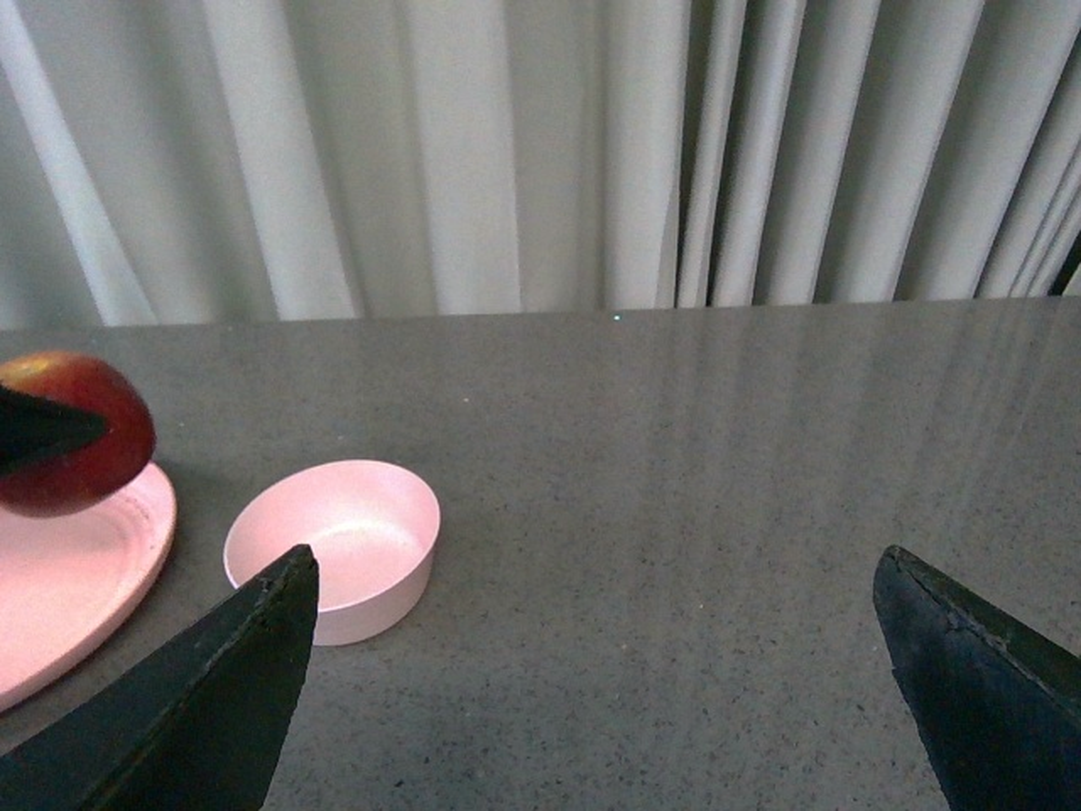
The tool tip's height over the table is 9.1 inches.
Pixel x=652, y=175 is 6.1 inches above the table.
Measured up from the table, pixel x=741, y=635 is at 0.0 inches.
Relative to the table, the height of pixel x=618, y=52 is 10.2 inches.
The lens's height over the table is 12.0 inches.
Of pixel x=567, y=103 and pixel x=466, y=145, pixel x=466, y=145 is lower.
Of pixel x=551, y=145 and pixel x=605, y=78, pixel x=605, y=78 is higher.
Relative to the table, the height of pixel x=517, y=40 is 10.6 inches.
